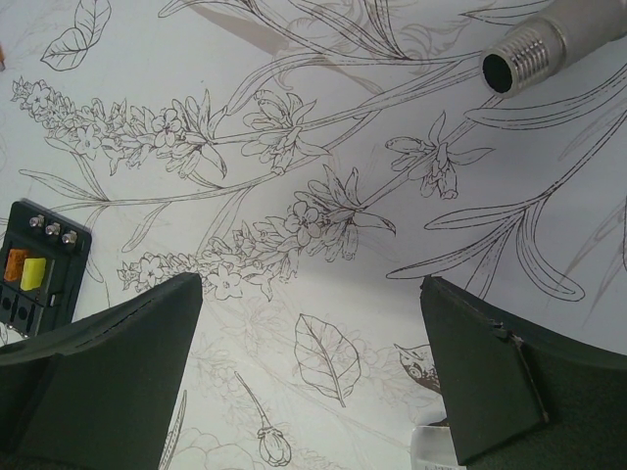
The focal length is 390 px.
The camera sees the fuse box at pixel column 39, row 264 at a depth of 226 mm.
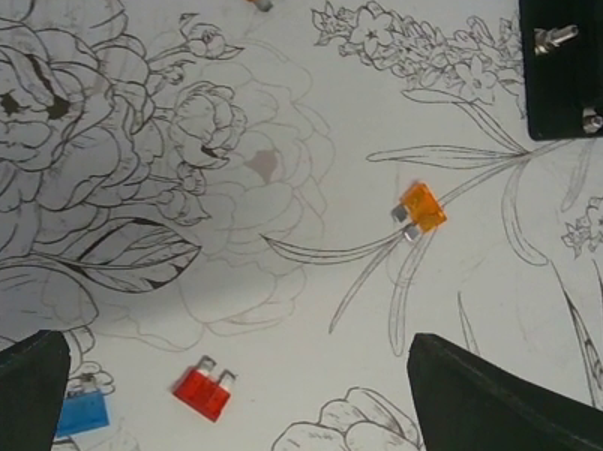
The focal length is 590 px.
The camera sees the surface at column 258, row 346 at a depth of 226 mm.
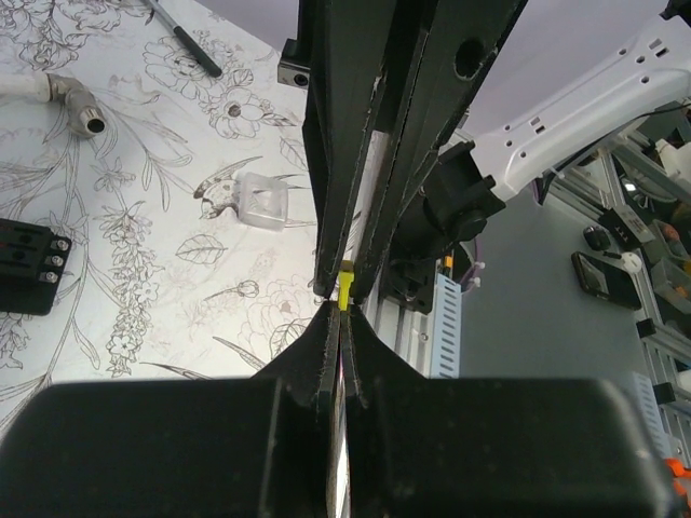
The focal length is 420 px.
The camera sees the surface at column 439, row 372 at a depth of 477 mm.
